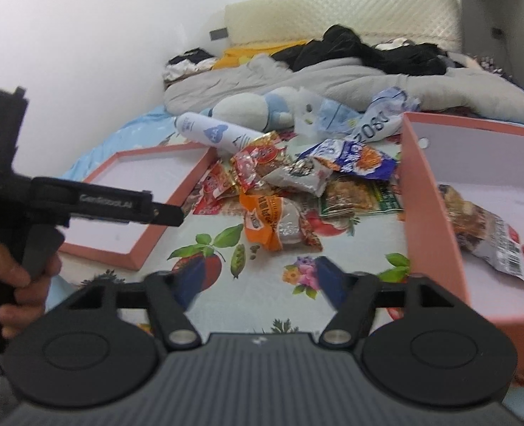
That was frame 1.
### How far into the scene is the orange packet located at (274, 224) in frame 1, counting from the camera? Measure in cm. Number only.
31

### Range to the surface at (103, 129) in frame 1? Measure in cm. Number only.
134

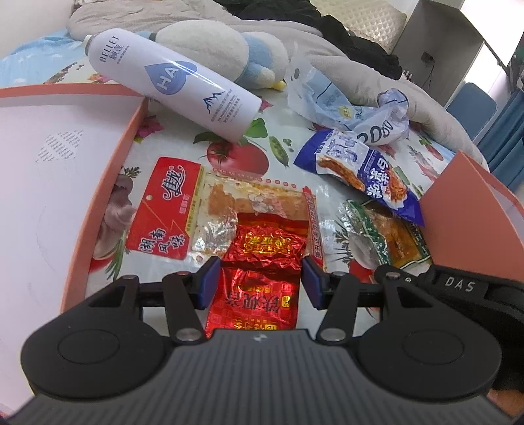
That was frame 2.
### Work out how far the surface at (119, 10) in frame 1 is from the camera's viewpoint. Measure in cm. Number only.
117

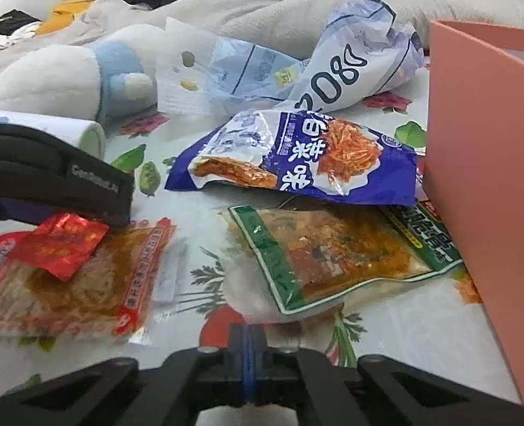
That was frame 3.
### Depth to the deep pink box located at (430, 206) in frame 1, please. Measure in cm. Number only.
19

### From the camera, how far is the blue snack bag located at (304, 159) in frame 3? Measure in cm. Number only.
26

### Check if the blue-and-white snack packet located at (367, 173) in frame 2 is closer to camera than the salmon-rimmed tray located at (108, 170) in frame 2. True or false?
false

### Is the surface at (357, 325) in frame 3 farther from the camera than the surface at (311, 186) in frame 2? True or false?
false

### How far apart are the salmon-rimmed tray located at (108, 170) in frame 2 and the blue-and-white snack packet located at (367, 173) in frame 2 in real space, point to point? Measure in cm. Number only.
28

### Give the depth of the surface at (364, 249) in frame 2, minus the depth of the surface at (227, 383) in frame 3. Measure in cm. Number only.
14

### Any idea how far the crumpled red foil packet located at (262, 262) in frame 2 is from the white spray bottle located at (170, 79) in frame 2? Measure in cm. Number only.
19

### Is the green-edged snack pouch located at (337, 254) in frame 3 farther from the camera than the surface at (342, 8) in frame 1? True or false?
false

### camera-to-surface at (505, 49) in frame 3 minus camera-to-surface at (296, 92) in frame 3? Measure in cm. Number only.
-14

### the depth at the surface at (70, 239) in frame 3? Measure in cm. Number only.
24

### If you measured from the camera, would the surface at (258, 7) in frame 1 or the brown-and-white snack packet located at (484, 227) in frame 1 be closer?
brown-and-white snack packet located at (484, 227) in frame 1

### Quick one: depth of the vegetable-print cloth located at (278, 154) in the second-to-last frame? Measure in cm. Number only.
28

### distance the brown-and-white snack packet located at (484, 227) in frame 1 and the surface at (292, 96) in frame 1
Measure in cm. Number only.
49

